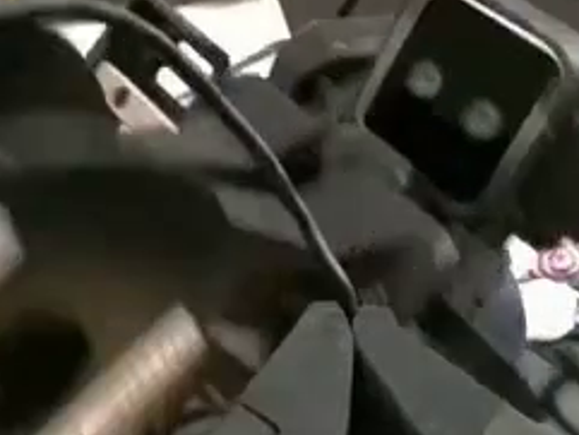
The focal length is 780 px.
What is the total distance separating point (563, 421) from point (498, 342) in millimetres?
20

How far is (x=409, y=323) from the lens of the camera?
6.07 inches

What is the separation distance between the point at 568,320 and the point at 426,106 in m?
2.621

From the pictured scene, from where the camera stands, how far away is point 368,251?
14.8cm

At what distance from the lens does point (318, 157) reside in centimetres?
15.8

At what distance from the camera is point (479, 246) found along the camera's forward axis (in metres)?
0.181

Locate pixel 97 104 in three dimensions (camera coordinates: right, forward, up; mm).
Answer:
(-28, 112, 16)

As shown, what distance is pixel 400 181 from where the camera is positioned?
0.172m

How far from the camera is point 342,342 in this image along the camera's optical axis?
9.3 cm

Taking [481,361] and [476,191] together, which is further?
[476,191]

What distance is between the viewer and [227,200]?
0.128m

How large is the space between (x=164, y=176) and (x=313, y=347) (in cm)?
4.0

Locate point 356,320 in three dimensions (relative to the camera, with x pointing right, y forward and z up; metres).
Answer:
(0.009, 0.102, -0.013)

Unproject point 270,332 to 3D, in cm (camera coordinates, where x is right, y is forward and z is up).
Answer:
(-0.4, 14.4, -2.1)

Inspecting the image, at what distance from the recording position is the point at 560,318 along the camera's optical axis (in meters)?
2.643

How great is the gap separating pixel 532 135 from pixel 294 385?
117 millimetres

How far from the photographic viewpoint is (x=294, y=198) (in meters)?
0.142

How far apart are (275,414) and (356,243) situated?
7.7 centimetres
